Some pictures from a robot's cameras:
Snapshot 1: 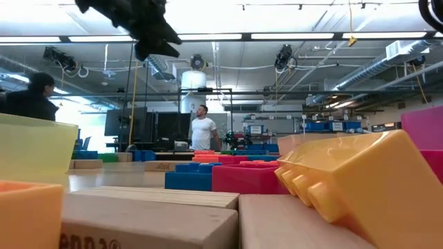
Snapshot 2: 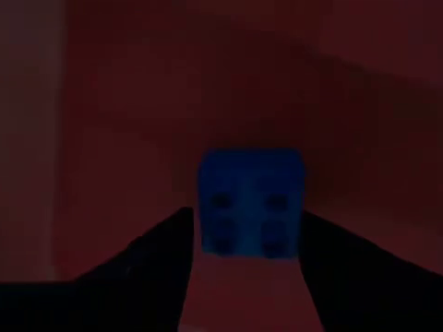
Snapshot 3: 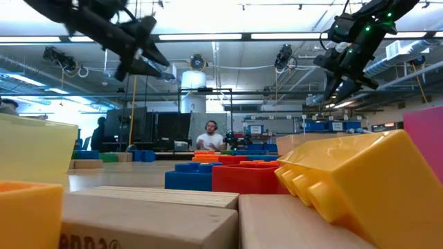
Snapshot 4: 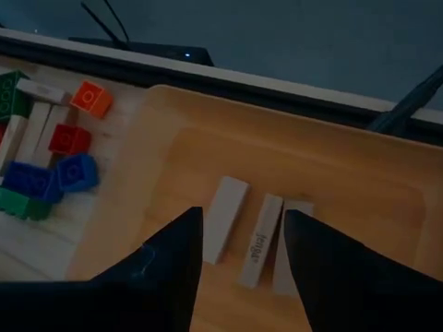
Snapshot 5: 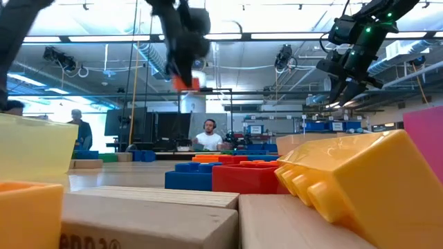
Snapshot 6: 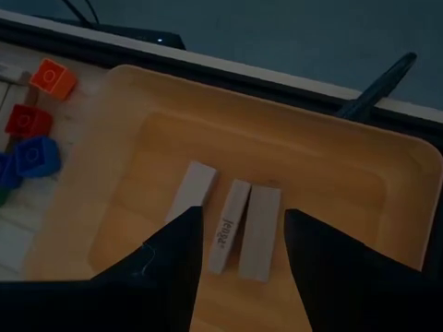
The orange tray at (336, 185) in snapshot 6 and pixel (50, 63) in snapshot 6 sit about 12.2 inches from each other.
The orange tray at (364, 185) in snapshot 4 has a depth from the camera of 10.1 inches.
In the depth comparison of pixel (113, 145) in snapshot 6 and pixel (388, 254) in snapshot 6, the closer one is pixel (388, 254) in snapshot 6.
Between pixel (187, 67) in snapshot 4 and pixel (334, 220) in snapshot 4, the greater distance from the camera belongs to pixel (187, 67) in snapshot 4.
